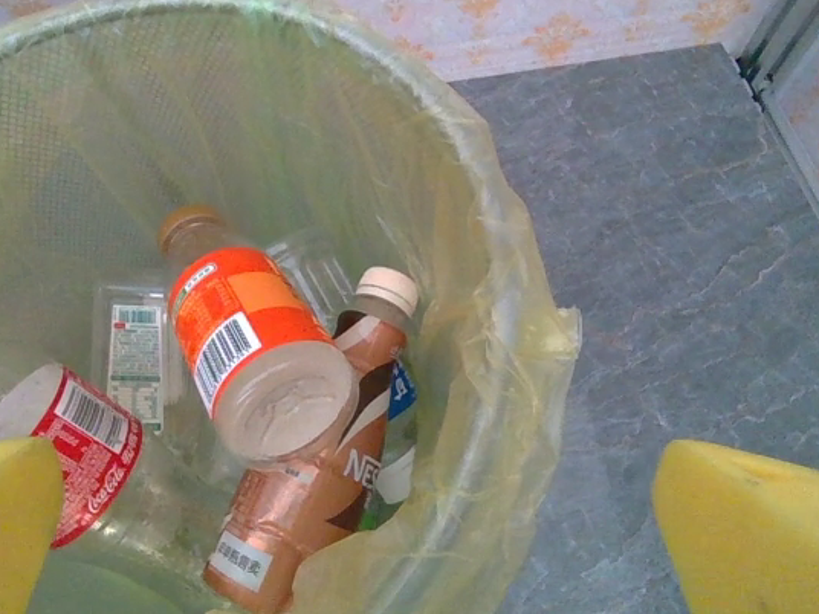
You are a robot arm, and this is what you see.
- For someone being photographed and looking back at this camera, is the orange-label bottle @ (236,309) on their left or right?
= right
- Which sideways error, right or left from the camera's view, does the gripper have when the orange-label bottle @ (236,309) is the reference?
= right
